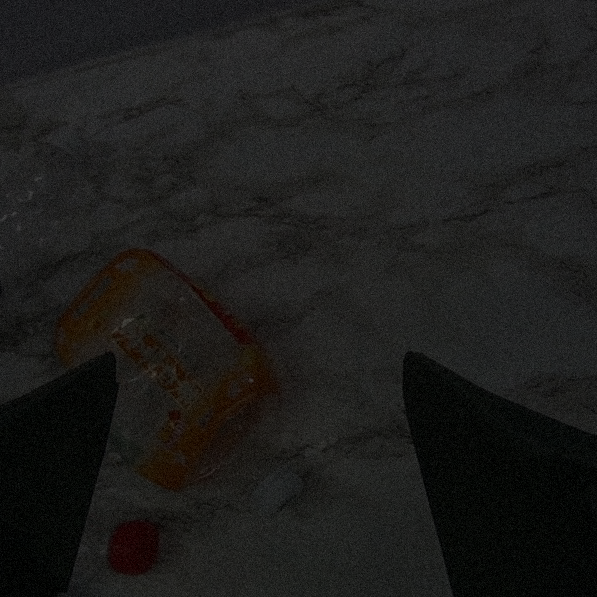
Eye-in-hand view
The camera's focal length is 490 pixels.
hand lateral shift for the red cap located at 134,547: Left: 3.3 inches.
